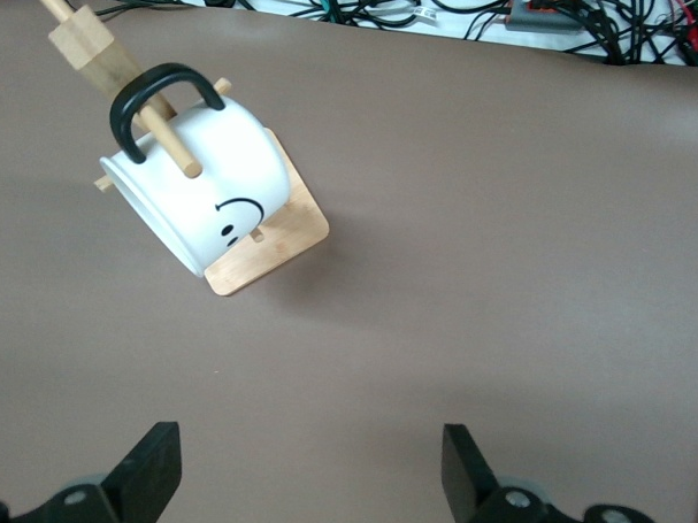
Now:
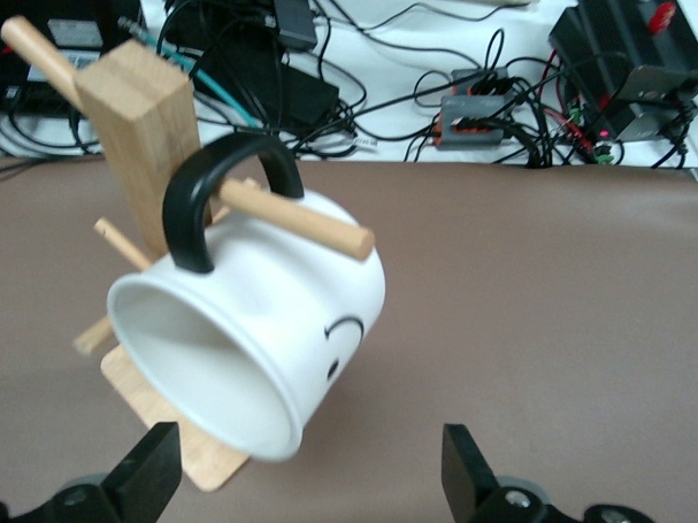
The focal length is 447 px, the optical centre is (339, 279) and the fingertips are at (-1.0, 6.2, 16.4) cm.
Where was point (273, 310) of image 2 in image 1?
[177, 190]
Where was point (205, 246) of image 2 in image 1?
[135, 146]
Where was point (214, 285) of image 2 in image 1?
[141, 171]
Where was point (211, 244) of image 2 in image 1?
[145, 143]
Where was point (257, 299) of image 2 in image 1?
[167, 182]
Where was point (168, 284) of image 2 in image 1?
[115, 168]
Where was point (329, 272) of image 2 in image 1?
[221, 173]
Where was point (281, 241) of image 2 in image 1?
[191, 145]
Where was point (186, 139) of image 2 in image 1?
[127, 72]
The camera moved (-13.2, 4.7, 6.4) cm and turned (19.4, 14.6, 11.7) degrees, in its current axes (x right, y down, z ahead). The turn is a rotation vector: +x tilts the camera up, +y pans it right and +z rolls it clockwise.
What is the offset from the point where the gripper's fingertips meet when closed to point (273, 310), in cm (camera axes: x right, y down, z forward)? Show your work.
Match in image 1: (177, 190)
Lens distortion: small
Corrected for the turn = (177, 190) rotated by (-19.4, -14.6, -11.7) degrees = (30, 394)
Parallax in x = 30 - 273 = -243 px
Pixels from centre = 30 - 339 = -309 px
Depth = (focal length · move right - pixels from centre · move ahead) / parallax = (447 · (-13.2) - (-309) · 6.4) / (-243) = (-5900.4 - (-1977.6)) / (-243) = -3922.8 / (-243) = 16.1 cm
Right of the camera = (x - centre x) · depth / focal length = (273 - 339) · 16.1 / 447 = -2.4 cm
Down from the camera = (y - centre y) · depth / focal length = (310 - 279) · 16.1 / 447 = 1.1 cm
Offset = (right, down, depth) - fingertips = (-2.4, 1.1, 16.1) - (-1.0, 6.2, 16.4) = (-1.4, -5.1, -0.3) cm
Between the fingers? no
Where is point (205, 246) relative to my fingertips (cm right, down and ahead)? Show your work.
Match in image 1: (135, 146)
Lens distortion: small
Corrected for the turn = (135, 146) rotated by (-19.4, -14.6, -11.7) degrees = (-27, 354)
Parallax in x = -27 - 205 = -232 px
Pixels from centre = -27 - 339 = -366 px
Depth = (focal length · move right - pixels from centre · move ahead) / parallax = (447 · (-13.2) - (-366) · 6.4) / (-232) = (-5900.4 - (-2342.4)) / (-232) = -3558 / (-232) = 15.3 cm
Right of the camera = (x - centre x) · depth / focal length = (205 - 339) · 15.3 / 447 = -4.6 cm
Down from the camera = (y - centre y) · depth / focal length = (246 - 279) · 15.3 / 447 = -1.1 cm
Offset = (right, down, depth) - fingertips = (-4.6, -1.1, 15.3) - (-1.0, 6.2, 16.4) = (-3.6, -7.3, -1.1) cm
Between the fingers? no
